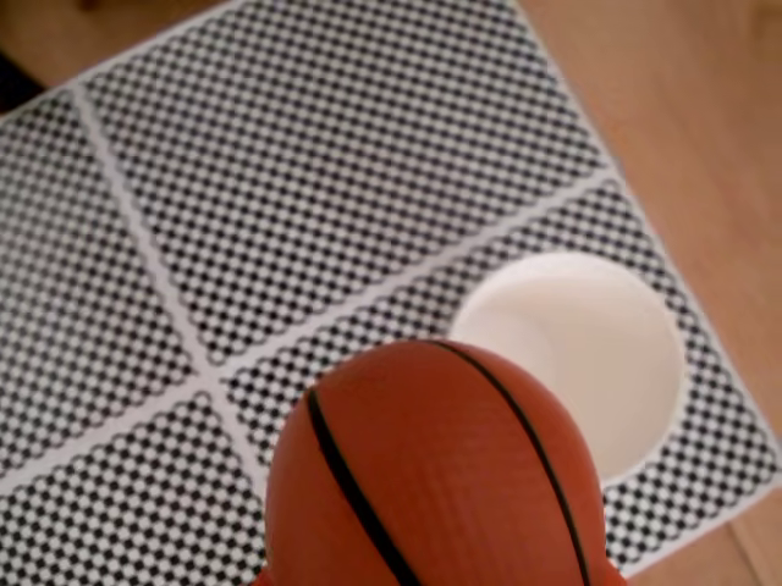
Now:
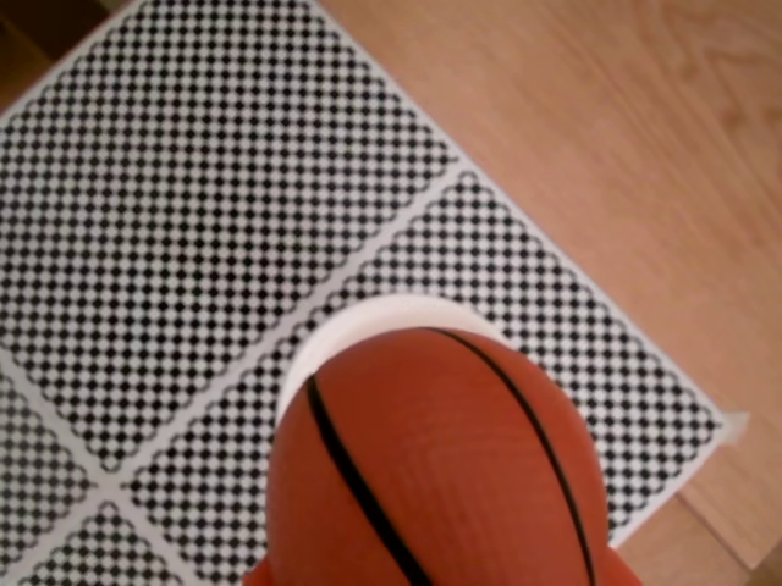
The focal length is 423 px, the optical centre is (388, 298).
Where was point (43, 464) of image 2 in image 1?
[152, 342]
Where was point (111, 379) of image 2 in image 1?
[238, 281]
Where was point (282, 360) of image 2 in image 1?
[397, 306]
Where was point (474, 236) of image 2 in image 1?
[603, 239]
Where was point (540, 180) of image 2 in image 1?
[675, 202]
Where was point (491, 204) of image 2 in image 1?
[626, 215]
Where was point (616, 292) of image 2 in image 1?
[719, 326]
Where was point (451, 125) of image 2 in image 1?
[606, 130]
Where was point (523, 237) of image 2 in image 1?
[648, 252]
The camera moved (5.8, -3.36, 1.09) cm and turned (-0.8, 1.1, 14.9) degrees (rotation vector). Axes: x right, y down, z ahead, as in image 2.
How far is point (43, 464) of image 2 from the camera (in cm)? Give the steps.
Same point in image 1: (152, 342)
Lens distortion: small
Corrected for the turn = (152, 342) rotated by (0.8, -1.1, -14.9) degrees = (161, 397)
Shift in x = 161 - 43 = 118 px
Pixels from centre = 161 - 388 = -227 px
Depth = (focal length * move right - pixels from centre * move ahead) / shift = (423 * 5.8 - (-227) * 1.09) / 118 = (2453.4 - (-247.43)) / 118 = 2700.83 / 118 = 22.9 cm
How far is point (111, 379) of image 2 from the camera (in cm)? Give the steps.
Same point in image 1: (238, 281)
Lens distortion: small
Corrected for the turn = (238, 281) rotated by (0.8, -1.1, -14.9) degrees = (229, 315)
Shift in x = 229 - 111 = 118 px
Pixels from centre = 229 - 388 = -159 px
Depth = (focal length * move right - pixels from centre * move ahead) / shift = (423 * 5.8 - (-159) * 1.09) / 118 = (2453.4 - (-173.31)) / 118 = 2626.71 / 118 = 22.3 cm
